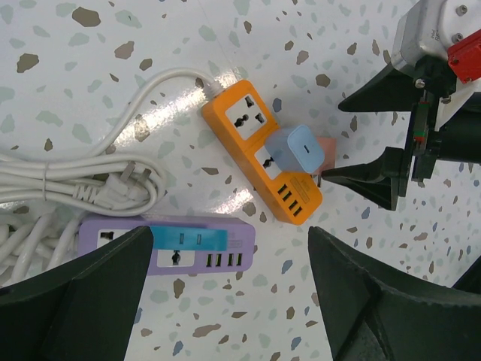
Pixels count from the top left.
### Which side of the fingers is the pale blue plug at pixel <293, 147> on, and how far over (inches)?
Should be 2.0 inches right.

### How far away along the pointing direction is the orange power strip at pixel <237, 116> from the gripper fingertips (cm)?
15.1 centimetres forward.

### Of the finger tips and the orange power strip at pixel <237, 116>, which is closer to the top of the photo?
The orange power strip at pixel <237, 116> is closer to the top edge than the finger tips.

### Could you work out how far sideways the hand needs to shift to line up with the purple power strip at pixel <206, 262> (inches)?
1.1 inches left.

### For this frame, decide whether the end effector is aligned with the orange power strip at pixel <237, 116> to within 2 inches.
Yep.

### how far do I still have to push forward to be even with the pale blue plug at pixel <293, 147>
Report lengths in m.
Approx. 0.114 metres.

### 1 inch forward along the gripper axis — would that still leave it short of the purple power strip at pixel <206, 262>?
Yep.

